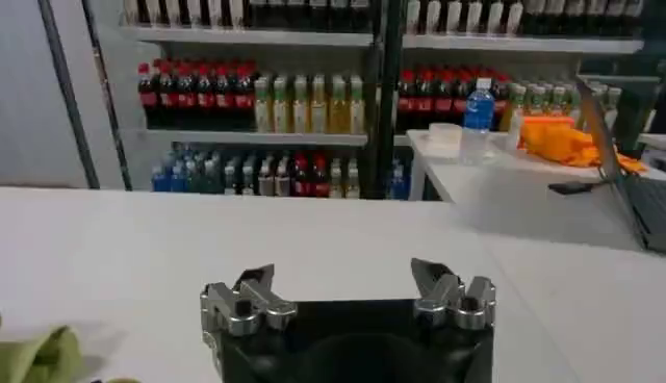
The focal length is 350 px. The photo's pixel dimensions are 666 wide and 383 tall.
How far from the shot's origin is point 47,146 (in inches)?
76.84

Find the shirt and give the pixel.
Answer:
(36, 355)

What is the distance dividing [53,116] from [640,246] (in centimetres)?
249.8

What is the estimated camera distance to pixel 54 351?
293 millimetres

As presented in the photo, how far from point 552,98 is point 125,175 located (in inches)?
64.62

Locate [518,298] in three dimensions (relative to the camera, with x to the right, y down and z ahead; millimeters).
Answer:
(219, 120, 412)

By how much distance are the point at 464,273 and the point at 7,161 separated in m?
2.62

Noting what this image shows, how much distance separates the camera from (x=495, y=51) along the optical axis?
146.3 cm

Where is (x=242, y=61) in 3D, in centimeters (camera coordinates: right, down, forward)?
(-38.9, -56.1, 141.7)

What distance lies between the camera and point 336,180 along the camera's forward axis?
1.38m

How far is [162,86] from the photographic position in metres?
1.27

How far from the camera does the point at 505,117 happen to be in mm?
1317

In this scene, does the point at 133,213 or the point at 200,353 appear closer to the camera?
the point at 200,353

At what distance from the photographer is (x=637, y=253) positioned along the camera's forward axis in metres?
0.51

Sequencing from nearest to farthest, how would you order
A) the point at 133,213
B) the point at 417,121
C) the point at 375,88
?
the point at 133,213, the point at 375,88, the point at 417,121

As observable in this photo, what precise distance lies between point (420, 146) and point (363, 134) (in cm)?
36.5

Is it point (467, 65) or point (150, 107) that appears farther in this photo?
point (467, 65)

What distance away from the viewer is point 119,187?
2.06 meters
